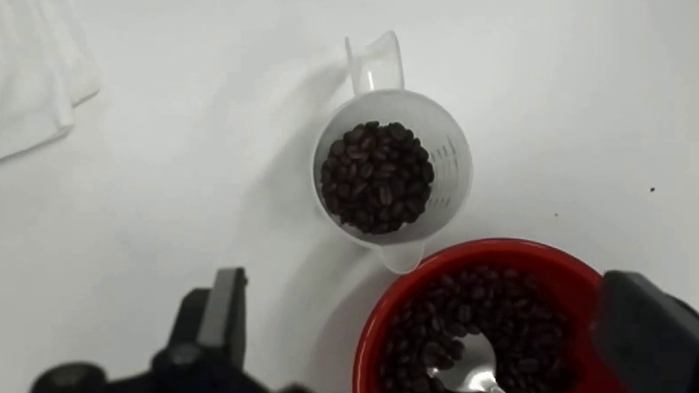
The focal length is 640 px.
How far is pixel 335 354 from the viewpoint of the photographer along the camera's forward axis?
0.40m

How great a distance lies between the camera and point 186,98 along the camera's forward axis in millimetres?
411

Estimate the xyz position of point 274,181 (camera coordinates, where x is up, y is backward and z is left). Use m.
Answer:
(0.009, -0.409, 0.048)

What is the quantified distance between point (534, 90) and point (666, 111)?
8.3 cm

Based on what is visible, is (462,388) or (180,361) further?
(462,388)

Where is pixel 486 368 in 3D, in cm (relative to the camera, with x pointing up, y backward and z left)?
(-10.3, -38.9, -8.1)

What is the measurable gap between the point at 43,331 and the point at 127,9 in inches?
8.47

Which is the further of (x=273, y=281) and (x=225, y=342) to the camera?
(x=273, y=281)

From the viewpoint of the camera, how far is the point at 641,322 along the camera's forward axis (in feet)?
0.48

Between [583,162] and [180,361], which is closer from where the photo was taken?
[180,361]

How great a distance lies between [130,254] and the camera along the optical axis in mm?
398

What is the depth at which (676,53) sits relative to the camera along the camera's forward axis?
0.43 m

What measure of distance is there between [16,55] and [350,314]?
0.884 ft

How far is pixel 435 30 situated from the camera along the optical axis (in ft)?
1.39

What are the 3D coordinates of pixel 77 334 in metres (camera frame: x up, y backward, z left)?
(-0.088, -0.391, 0.172)

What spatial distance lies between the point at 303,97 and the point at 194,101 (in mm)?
70

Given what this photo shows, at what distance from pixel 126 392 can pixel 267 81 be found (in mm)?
325

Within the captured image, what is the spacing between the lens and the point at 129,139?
406 mm

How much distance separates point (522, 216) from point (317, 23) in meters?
0.18

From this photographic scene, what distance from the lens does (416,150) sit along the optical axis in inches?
15.23

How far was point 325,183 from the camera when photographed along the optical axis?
1.293 ft
